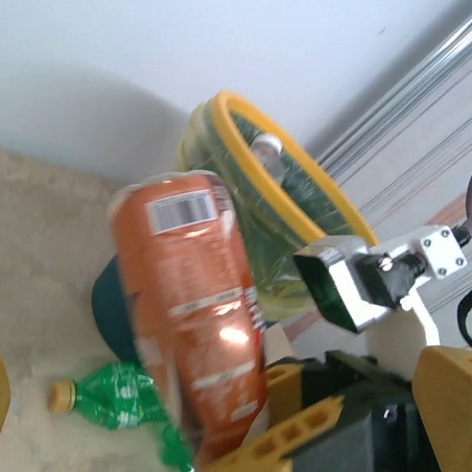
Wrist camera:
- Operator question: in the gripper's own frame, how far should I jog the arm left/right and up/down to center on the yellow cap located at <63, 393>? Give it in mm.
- Left 141 mm, then down 257 mm.
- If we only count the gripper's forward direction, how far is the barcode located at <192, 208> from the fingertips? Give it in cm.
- 8.9 cm.
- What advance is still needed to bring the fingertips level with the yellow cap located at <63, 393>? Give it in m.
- 0.212 m.
